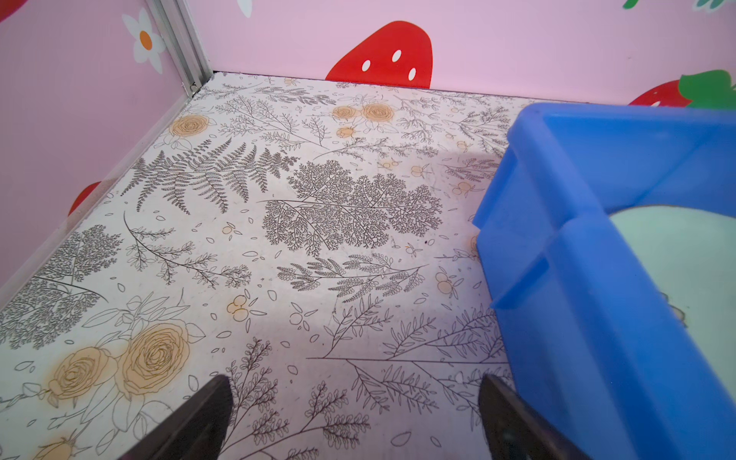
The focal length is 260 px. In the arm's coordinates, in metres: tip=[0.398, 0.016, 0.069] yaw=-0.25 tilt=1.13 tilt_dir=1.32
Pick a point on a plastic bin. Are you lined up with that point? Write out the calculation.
Plastic bin: at (611, 369)
Spot straight below the gripper: (355, 413)
Offset right in the image ≈ 0.073 m
Offset up in the image ≈ -0.001 m
Image right, in the arm's axes = (cos(yaw), sin(yaw)) = (cos(-0.25), sin(-0.25)) = (0.969, -0.247)
Image up, in the arm's axes = (-sin(yaw), cos(yaw)) = (0.247, 0.969)
Move = offset right × image right + offset up × image up = 0.073 × (0.969, -0.247) + (-0.001) × (0.247, 0.969) = (0.070, -0.019) m
Goal = tip + move = (0.398, 0.016) + (0.070, -0.019) = (0.468, -0.003) m
Distance to move = √(0.070² + (-0.019)²) = 0.073 m
Lined up (within 0.02 m)? 0.073 ≥ 0.02, so no
